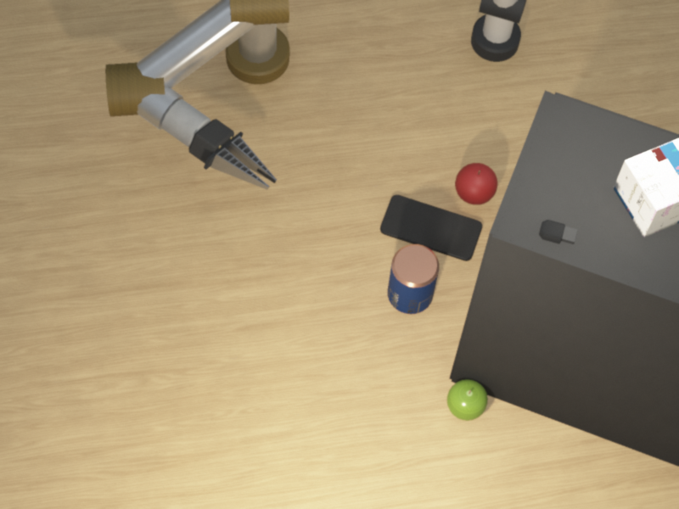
**What depth does the camera see the surface at 79,430 at? I need it in metres.**
2.25 m

**Ranking the phone at pixel 431,227 and the plug at pixel 557,232 by distance from the camera, which comes out farther?**
the phone

**How far is the phone at pixel 431,227 away from the plug at pixel 557,232? I need it in metres.**
0.58 m

